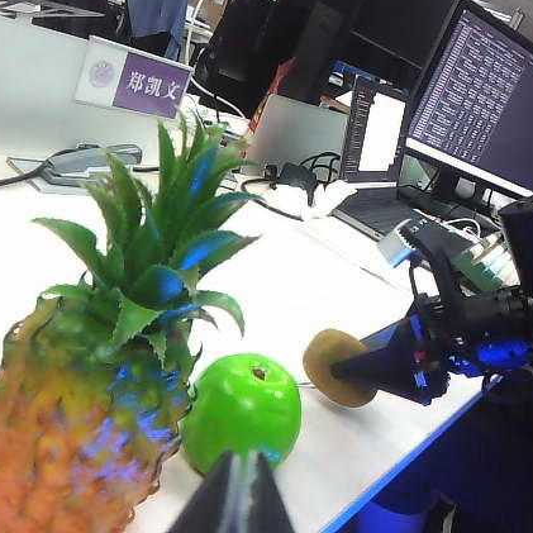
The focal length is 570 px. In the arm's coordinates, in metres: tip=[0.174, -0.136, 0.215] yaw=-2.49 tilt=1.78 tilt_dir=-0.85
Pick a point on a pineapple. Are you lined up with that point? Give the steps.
Pineapple: at (74, 432)
Spot straight below the gripper: below the picture
Offset right in the picture ≈ -0.055 m
Offset up in the picture ≈ 0.132 m
Picture right, in the arm's axes = (cos(yaw), sin(yaw)) = (cos(-2.49), sin(-2.49)) = (-0.795, -0.606)
Picture up, in the arm's axes = (-sin(yaw), cos(yaw)) = (0.606, -0.795)
Move = offset right × picture right + offset up × picture up = -0.055 × (-0.795, -0.606) + 0.132 × (0.606, -0.795) = (0.124, -0.072) m
Goal = tip + move = (0.174, -0.136) + (0.124, -0.072) = (0.298, -0.208) m
Distance to move = √(0.124² + (-0.072)²) = 0.143 m
Lined up (within 0.02 m)? 0.143 ≥ 0.02, so no
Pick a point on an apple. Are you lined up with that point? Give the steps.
Apple: at (244, 412)
Spot straight below the gripper: below the picture
Offset right in the picture ≈ 0.021 m
Offset up in the picture ≈ 0.223 m
Picture right, in the arm's axes = (cos(yaw), sin(yaw)) = (cos(-2.49), sin(-2.49)) = (-0.795, -0.606)
Picture up, in the arm's axes = (-sin(yaw), cos(yaw)) = (0.606, -0.795)
Move = offset right × picture right + offset up × picture up = 0.021 × (-0.795, -0.606) + 0.223 × (0.606, -0.795) = (0.118, -0.190) m
Goal = tip + move = (0.174, -0.136) + (0.118, -0.190) = (0.292, -0.326) m
Distance to move = √(0.118² + (-0.190)²) = 0.224 m
Lined up (within 0.02 m)? 0.224 ≥ 0.02, so no
